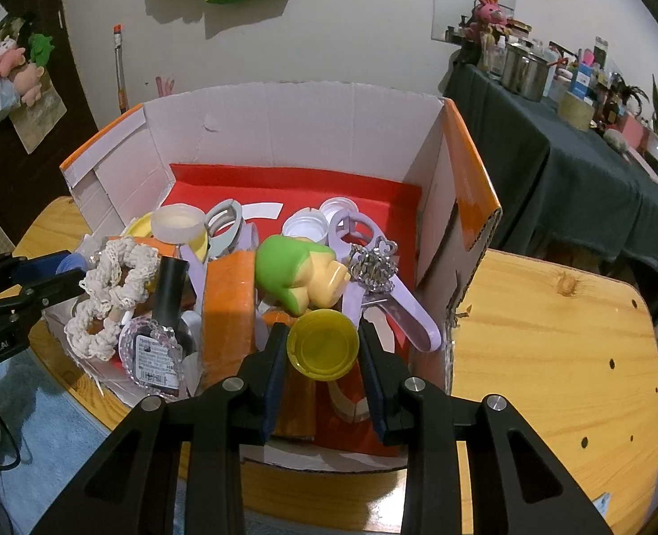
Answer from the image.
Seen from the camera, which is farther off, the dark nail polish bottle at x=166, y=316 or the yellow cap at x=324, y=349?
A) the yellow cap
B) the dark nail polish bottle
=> B
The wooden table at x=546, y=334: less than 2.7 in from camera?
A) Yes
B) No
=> B
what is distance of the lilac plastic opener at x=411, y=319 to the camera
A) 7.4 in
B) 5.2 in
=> B
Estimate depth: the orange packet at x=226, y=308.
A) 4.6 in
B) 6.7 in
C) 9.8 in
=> A
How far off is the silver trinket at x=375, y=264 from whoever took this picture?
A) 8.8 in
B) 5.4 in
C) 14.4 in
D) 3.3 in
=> B
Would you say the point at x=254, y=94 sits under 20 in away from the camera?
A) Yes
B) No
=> A
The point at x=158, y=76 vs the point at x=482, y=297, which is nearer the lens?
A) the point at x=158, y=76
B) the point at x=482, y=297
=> B
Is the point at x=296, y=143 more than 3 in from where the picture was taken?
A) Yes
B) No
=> A
